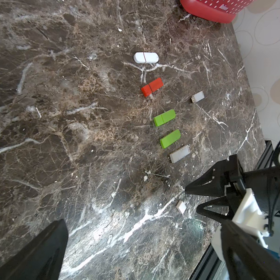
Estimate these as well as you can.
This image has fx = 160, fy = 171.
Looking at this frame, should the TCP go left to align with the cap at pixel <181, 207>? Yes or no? no
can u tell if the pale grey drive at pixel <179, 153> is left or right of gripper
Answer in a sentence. In the photo, the pale grey drive at pixel <179, 153> is found to the right of the gripper.
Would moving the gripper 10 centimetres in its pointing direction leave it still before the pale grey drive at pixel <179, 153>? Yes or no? yes
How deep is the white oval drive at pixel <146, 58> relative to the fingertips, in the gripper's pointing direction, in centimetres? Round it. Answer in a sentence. Along where the gripper points, the separation between its tips and the white oval drive at pixel <146, 58> is 27 centimetres.
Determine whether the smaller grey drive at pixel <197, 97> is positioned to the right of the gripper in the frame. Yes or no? yes
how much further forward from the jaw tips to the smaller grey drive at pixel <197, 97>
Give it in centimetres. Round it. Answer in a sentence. Ignoring sideways offset, the smaller grey drive at pixel <197, 97> is ahead of the fingertips along the gripper's axis by 33 centimetres.
